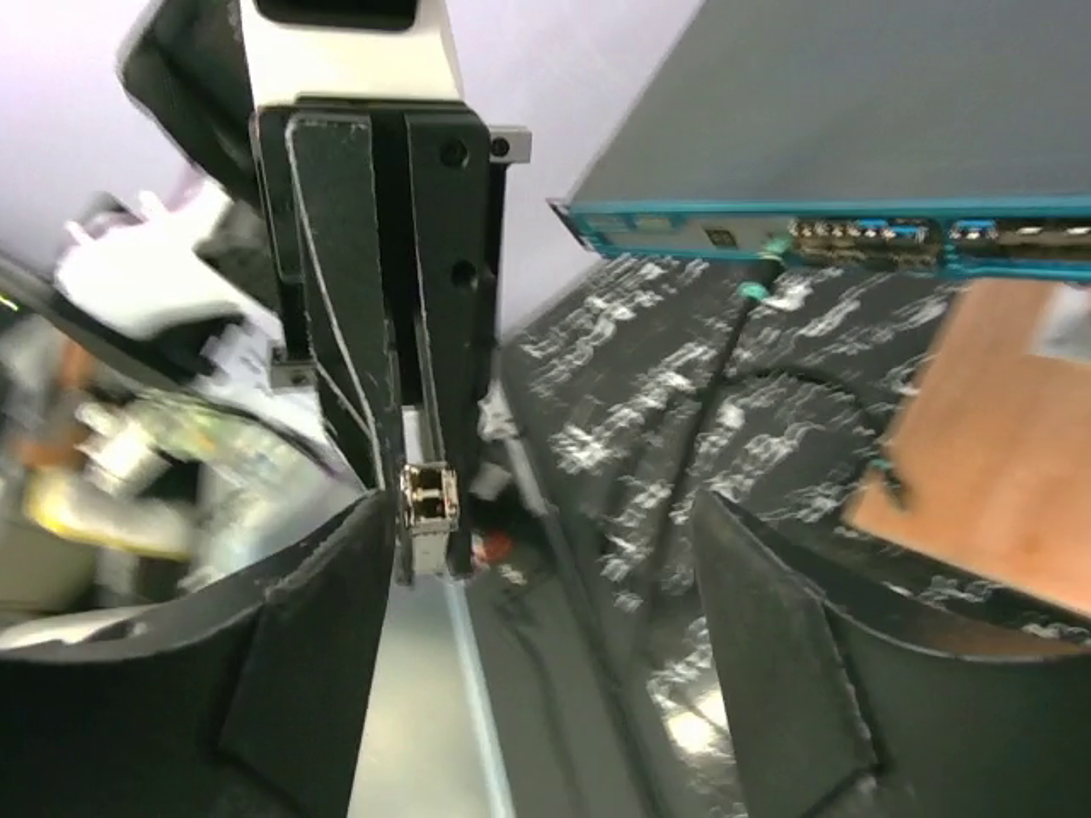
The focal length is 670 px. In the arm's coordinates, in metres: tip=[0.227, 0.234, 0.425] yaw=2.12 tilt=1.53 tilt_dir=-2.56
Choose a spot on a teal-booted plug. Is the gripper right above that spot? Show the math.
Teal-booted plug: pixel (752, 290)
Where the gripper would land: (859, 771)
Gap right in the picture ~ 0.042 m (measured parallel to the ground, though from here the point appears left of the landing spot)
Gap up in the picture ~ 0.158 m
Picture right, in the arm's axes = (cos(yaw), sin(yaw)) = (cos(2.12), sin(2.12)) = (-0.522, 0.853)
Picture up, in the arm's axes = (-sin(yaw), cos(yaw)) = (-0.853, -0.522)
Move = gap right * picture right + gap up * picture up = 0.042 * (-0.522, 0.853) + 0.158 * (-0.853, -0.522) = (-0.157, -0.047) m
New position = tip + move = (0.227, 0.234) + (-0.157, -0.047) = (0.070, 0.187) m
Length of the move = sqrt((-0.157)**2 + (-0.047)**2) = 0.164 m
Lined up (within 0.02 m)? 0.164 >= 0.02, so no
